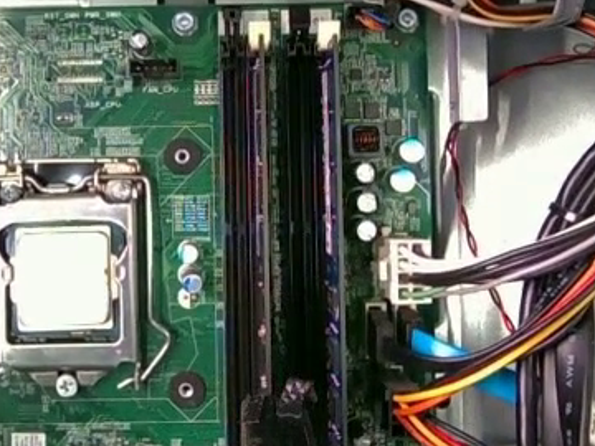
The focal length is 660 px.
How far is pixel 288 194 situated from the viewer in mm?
209

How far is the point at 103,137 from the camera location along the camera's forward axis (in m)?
0.207

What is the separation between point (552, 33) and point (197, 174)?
0.134m

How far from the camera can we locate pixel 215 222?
0.213 meters

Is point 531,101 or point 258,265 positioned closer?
point 258,265

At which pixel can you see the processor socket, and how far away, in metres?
(65, 278), 0.203 metres

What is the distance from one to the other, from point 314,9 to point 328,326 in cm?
10.2

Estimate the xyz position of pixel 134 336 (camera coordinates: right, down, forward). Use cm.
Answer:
(-5.2, 3.6, 20.7)

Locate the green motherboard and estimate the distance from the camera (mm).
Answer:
(189, 91), 209 mm

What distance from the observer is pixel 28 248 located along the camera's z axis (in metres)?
0.201

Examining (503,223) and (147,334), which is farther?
(503,223)

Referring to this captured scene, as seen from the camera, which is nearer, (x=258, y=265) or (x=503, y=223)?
(x=258, y=265)

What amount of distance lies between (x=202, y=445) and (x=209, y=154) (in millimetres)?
94

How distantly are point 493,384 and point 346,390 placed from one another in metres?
0.041

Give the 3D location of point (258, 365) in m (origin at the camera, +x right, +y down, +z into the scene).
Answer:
(-0.013, 0.045, 0.210)

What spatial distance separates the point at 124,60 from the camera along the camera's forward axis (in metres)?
0.207

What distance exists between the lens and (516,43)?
233mm

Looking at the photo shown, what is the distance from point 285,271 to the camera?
21.1 cm

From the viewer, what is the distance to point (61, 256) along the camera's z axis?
20.3cm
